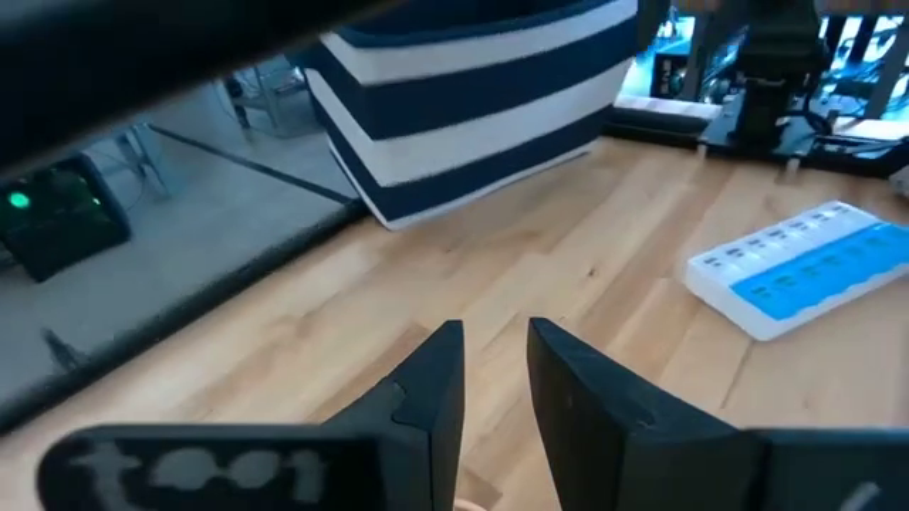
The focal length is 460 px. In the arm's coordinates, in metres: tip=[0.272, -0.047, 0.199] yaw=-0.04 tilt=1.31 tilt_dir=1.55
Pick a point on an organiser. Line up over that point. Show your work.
Organiser: at (796, 267)
Going straight down, the gripper lands: below the picture
Offset right in the picture ≈ 0.265 m
Offset up in the picture ≈ 0.235 m
Picture right, in the arm's axes = (cos(yaw), sin(yaw)) = (cos(-0.04), sin(-0.04)) = (0.999, -0.040)
Picture up, in the arm's axes = (-sin(yaw), cos(yaw)) = (0.040, 0.999)
Move = offset right × picture right + offset up × picture up = 0.265 × (0.999, -0.040) + 0.235 × (0.040, 0.999) = (0.274, 0.224) m
New position = tip + move = (0.272, -0.047) + (0.274, 0.224) = (0.546, 0.177) m
Length of the move = √(0.274² + 0.224²) = 0.354 m
Lined up already (within 0.02 m)? 0.354 ≥ 0.02, so no
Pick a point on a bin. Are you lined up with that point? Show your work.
Bin: at (469, 98)
Going straight down, the gripper lands: below the picture
Offset right in the picture ≈ -0.004 m
Offset up in the picture ≈ 0.348 m
Picture right, in the arm's axes = (cos(yaw), sin(yaw)) = (cos(-0.04), sin(-0.04)) = (0.999, -0.040)
Picture up, in the arm's axes = (-sin(yaw), cos(yaw)) = (0.040, 0.999)
Move = offset right × picture right + offset up × picture up = -0.004 × (0.999, -0.040) + 0.348 × (0.040, 0.999) = (0.010, 0.348) m
New position = tip + move = (0.272, -0.047) + (0.010, 0.348) = (0.282, 0.301) m
Length of the move = √(0.010² + 0.348²) = 0.348 m
Lined up (within 0.02 m)? 0.348 ≥ 0.02, so no
